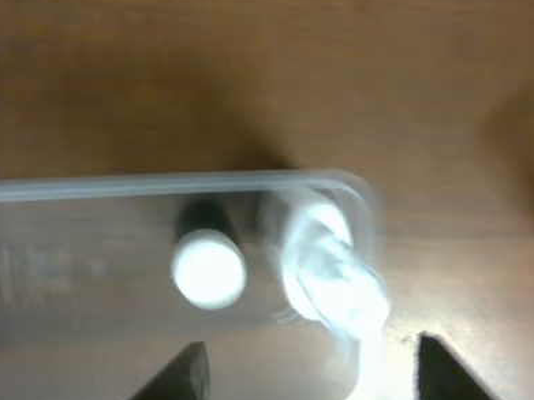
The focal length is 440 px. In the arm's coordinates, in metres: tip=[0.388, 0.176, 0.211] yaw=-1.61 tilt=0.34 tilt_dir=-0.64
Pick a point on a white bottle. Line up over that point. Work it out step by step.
White bottle: pixel (333, 286)
Going straight down, the gripper lands at: (234, 208)
Error right in the image ≈ 0.033 m
Error up in the image ≈ -0.013 m
Image right, in the arm's axes = (cos(yaw), sin(yaw)) = (cos(-1.61), sin(-1.61)) = (-0.039, -0.999)
Image up, in the arm's axes = (-sin(yaw), cos(yaw)) = (0.999, -0.039)
Move = error right × image right + error up × image up = 0.033 × (-0.039, -0.999) + (-0.013) × (0.999, -0.039) = (-0.014, -0.032) m
Target = tip + move = (0.388, 0.176) + (-0.014, -0.032) = (0.374, 0.144) m
Length of the move = √((-0.014)² + (-0.032)²) = 0.035 m
Lined up to begin with (within 0.02 m)? 0.035 ≥ 0.02, so no
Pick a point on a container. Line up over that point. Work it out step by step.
Container: pixel (30, 316)
Going straight down, the gripper lands at: (234, 208)
Error right in the image ≈ -0.137 m
Error up in the image ≈ -0.069 m
Image right, in the arm's axes = (cos(yaw), sin(yaw)) = (cos(-1.61), sin(-1.61)) = (-0.039, -0.999)
Image up, in the arm's axes = (-sin(yaw), cos(yaw)) = (0.999, -0.039)
Move = error right × image right + error up × image up = -0.137 × (-0.039, -0.999) + (-0.069) × (0.999, -0.039) = (-0.064, 0.140) m
Target = tip + move = (0.388, 0.176) + (-0.064, 0.140) = (0.324, 0.316) m
Length of the move = √((-0.064)² + 0.140²) = 0.154 m
Lined up to begin with (within 0.02 m)? 0.154 ≥ 0.02, so no
